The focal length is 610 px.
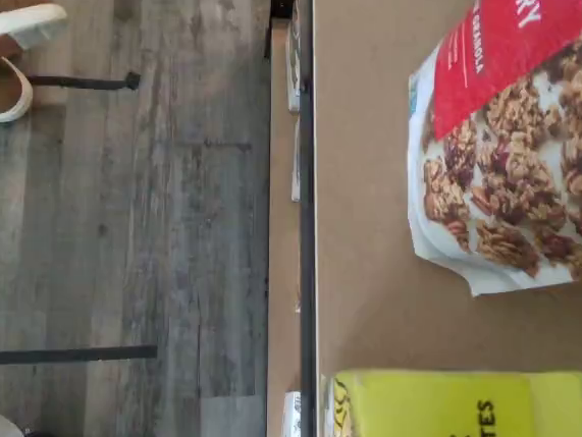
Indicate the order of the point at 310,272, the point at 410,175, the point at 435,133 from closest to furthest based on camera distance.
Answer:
the point at 435,133
the point at 410,175
the point at 310,272

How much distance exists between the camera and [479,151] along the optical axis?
23.2 centimetres

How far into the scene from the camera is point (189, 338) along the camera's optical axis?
0.99 metres

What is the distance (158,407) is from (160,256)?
24.1cm

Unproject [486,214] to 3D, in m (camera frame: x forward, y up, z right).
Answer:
(0.235, 0.002, 0.075)

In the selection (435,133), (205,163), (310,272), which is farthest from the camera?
(205,163)

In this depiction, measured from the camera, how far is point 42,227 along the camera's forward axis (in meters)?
1.02

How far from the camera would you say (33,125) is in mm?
1075

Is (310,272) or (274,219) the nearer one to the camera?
(310,272)

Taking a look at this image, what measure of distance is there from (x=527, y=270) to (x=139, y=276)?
0.85m

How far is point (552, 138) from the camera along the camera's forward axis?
19.6 centimetres

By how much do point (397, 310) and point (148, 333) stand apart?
767mm

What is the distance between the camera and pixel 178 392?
0.96 m

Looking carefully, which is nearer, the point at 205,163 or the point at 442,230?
the point at 442,230

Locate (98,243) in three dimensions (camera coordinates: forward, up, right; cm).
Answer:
(102.3, -4.2, -31.6)

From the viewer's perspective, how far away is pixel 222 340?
3.257 ft

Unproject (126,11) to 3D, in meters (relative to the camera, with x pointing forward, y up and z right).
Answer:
(1.155, 0.380, -0.301)

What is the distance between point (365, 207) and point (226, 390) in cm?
74.0

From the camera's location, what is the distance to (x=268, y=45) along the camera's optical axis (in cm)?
111.5

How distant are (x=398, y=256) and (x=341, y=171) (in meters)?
0.05

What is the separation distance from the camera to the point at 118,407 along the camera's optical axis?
951mm

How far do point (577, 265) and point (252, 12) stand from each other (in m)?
1.06

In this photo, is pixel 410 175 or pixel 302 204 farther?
pixel 302 204
